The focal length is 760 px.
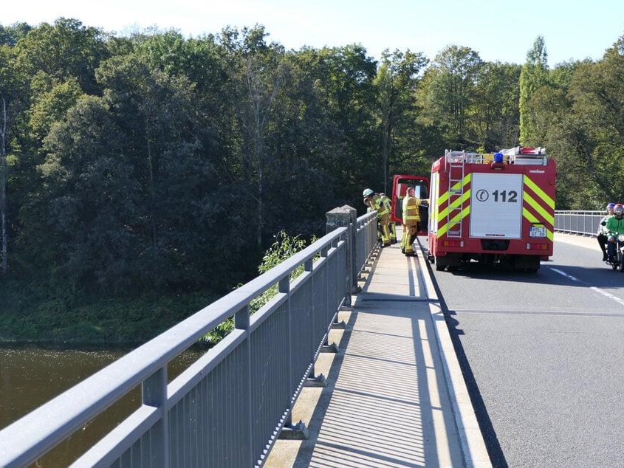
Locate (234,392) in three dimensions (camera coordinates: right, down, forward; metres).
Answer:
(-0.36, 0.73, 3.52)

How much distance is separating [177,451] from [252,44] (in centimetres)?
6180

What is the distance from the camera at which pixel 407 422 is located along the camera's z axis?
5.61 meters

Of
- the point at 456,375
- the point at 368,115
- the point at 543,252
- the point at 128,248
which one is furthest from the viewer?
the point at 368,115

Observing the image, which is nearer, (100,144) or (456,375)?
(456,375)

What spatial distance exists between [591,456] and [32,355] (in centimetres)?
3850

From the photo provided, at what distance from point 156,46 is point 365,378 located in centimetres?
5837

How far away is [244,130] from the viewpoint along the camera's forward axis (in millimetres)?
57252

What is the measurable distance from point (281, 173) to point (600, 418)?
166 ft

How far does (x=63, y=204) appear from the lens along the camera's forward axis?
47286 mm

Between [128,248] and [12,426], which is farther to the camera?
[128,248]

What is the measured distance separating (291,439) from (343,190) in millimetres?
63430

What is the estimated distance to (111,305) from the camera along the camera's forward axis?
157 feet

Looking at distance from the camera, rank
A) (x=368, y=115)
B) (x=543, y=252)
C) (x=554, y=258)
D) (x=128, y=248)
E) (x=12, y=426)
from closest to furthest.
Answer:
(x=12, y=426) → (x=543, y=252) → (x=554, y=258) → (x=128, y=248) → (x=368, y=115)

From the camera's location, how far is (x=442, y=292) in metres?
13.7

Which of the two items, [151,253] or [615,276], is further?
[151,253]

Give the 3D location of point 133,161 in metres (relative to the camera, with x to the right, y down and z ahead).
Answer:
(-12.05, -4.90, 51.31)

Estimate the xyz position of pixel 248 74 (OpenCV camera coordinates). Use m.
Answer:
(-4.80, -12.03, 57.57)

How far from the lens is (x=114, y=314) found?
154ft

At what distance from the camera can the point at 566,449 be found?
5272mm

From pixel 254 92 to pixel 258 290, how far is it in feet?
178

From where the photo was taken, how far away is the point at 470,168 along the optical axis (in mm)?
16911

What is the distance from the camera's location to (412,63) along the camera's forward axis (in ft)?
246
